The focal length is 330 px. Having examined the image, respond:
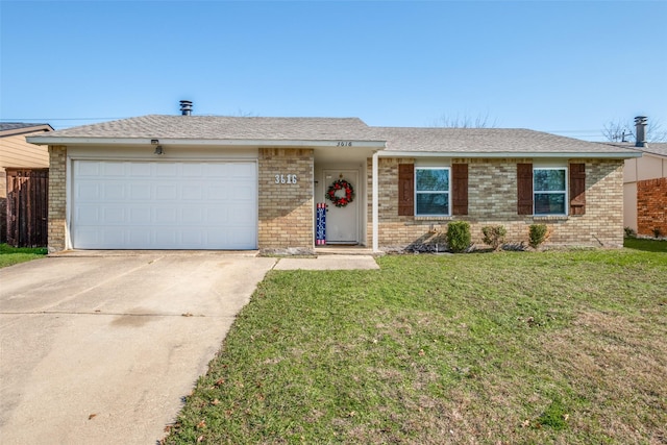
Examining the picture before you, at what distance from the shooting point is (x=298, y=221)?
8.05 metres

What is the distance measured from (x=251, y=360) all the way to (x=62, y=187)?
25.3 feet

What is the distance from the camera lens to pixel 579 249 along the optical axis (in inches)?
361

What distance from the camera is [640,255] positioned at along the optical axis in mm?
8008

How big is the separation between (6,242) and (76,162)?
4.20 metres

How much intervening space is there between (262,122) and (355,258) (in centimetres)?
557

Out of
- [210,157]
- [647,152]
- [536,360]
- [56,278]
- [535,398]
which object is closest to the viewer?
[535,398]

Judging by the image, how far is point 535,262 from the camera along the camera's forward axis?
7.33 meters

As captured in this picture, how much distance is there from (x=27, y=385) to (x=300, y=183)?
608 centimetres

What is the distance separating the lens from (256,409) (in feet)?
7.42

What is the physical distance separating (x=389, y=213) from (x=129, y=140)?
6573mm

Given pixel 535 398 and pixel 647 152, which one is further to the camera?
pixel 647 152

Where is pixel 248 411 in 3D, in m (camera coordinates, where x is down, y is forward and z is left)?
(1.29, 2.24, 0.58)

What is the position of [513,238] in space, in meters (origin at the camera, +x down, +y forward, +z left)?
(0.44, 9.31, -5.10)

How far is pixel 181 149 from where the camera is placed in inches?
312

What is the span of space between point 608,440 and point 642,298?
150 inches

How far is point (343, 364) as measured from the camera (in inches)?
113

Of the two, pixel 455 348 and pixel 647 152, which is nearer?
pixel 455 348

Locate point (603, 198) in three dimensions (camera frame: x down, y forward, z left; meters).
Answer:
(-0.69, 9.52, -7.84)

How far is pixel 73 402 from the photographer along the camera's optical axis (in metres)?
2.35

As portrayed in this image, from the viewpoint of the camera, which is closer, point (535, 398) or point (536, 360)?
point (535, 398)

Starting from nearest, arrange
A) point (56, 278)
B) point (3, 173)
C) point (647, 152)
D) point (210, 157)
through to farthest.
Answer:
point (56, 278), point (210, 157), point (3, 173), point (647, 152)

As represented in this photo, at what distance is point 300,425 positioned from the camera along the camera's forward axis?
83.0 inches
